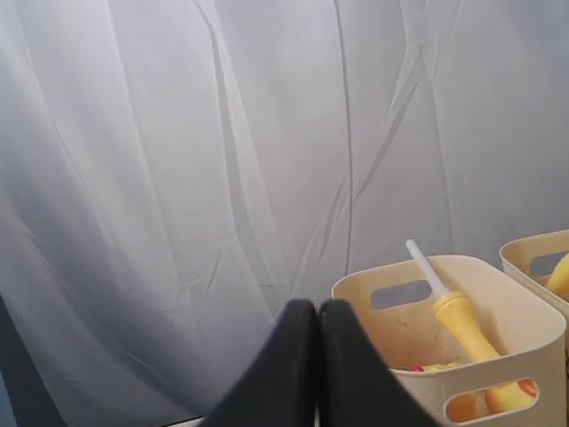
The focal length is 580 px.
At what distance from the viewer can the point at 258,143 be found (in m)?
0.82

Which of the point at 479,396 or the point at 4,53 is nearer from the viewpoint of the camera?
the point at 479,396

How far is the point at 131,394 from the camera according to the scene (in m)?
1.03

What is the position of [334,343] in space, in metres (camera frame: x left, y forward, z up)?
(-0.008, 0.097, -0.021)

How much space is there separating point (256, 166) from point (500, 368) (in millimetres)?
465

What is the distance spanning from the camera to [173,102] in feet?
2.62

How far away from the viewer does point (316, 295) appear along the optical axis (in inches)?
34.97

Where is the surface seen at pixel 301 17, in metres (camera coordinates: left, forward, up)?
(-0.022, 0.783, 0.267)

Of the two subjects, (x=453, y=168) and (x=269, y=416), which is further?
(x=453, y=168)

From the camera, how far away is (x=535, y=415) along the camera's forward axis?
1.574 feet

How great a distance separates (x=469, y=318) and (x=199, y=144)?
0.43 meters

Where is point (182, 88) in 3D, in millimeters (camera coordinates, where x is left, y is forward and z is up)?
(138, 795, 171)

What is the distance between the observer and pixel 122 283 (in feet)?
2.93

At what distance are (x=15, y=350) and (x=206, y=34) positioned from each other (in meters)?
0.61

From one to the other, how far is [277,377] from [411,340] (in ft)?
2.17

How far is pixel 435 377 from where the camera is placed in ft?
1.50

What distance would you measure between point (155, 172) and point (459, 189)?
443 mm

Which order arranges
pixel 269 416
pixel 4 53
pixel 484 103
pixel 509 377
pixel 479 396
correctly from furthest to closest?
pixel 484 103 > pixel 4 53 > pixel 479 396 > pixel 509 377 > pixel 269 416

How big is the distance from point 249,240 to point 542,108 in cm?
47.2

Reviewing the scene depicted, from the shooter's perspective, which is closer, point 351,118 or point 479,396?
point 479,396

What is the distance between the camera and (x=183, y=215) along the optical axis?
2.777 ft

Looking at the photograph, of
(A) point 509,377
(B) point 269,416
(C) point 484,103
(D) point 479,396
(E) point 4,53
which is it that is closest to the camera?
(B) point 269,416

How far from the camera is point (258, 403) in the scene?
0.08 meters
